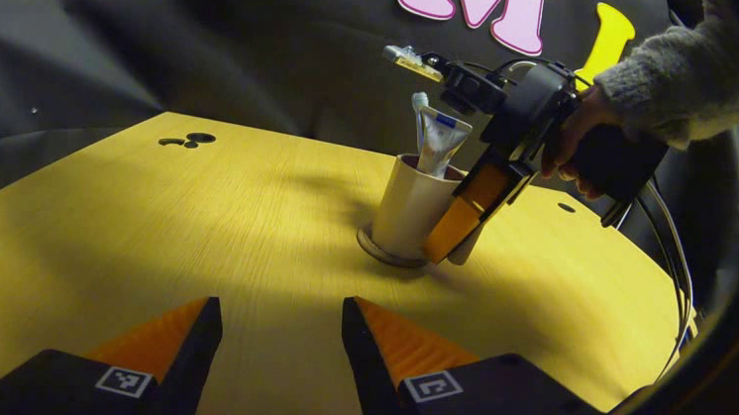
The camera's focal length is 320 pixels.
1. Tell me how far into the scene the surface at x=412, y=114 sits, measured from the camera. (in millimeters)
673 millimeters
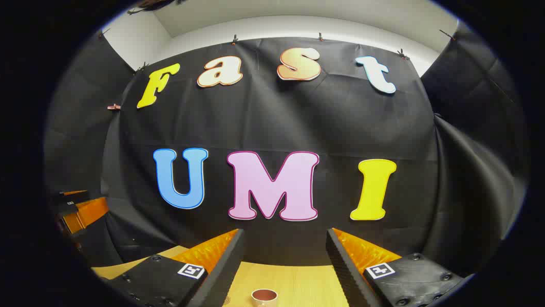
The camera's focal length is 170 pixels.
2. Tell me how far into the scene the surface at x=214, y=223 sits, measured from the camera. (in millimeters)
627 millimeters
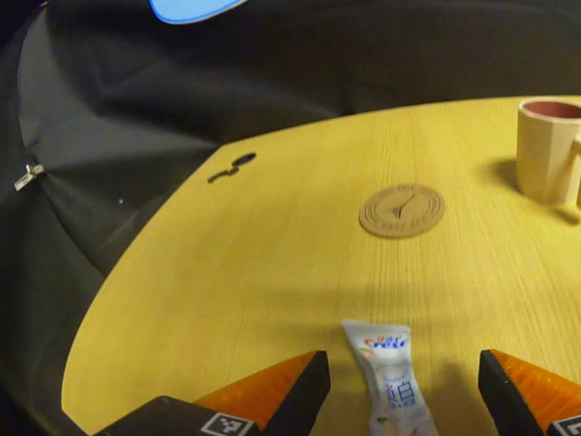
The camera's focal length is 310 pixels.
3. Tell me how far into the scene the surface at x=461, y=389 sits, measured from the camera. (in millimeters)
138 millimeters
